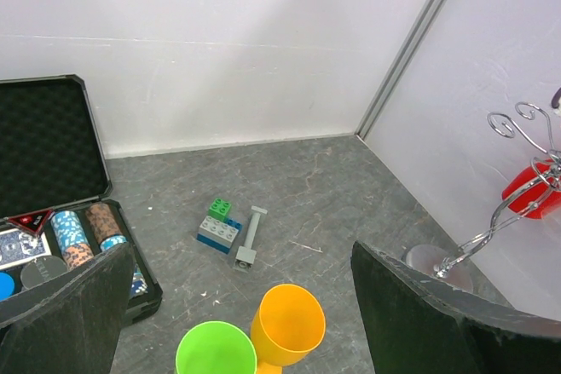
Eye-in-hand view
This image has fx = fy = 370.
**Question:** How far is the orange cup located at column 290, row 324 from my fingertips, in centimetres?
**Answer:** Looks like 36.7 centimetres.

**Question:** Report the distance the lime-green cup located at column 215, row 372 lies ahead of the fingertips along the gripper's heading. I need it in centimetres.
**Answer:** 4.7 centimetres or so.

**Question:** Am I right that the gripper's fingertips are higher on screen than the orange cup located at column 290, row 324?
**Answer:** Yes.

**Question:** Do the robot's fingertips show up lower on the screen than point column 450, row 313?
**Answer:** No.

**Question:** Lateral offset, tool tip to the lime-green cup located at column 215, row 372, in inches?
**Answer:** Just about 1.6 inches to the left.

